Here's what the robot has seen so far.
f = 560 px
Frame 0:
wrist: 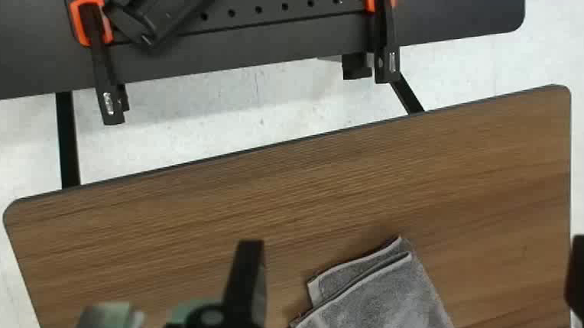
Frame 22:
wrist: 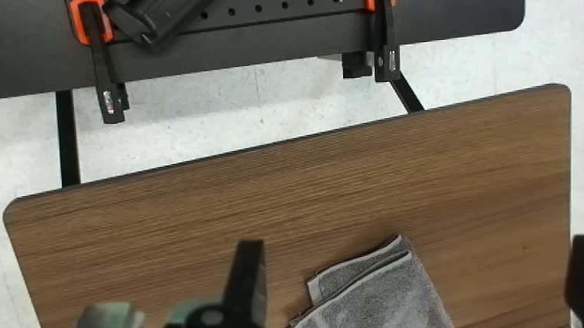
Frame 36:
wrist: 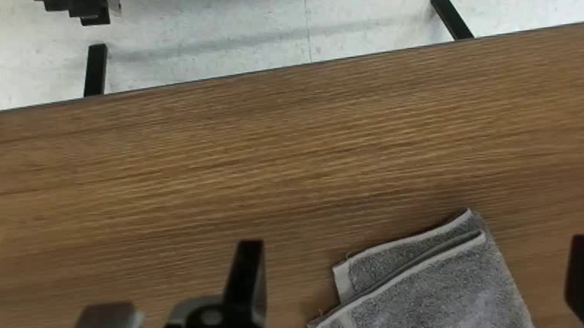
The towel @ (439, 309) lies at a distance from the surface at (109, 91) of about 82 centimeters.
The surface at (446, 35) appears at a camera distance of 112 centimeters.
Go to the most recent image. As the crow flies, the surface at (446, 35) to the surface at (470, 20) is 5 centimeters.
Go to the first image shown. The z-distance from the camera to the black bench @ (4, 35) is 52 centimeters.
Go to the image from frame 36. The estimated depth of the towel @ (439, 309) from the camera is 46 centimeters.
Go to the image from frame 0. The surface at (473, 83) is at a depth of 137 centimeters.
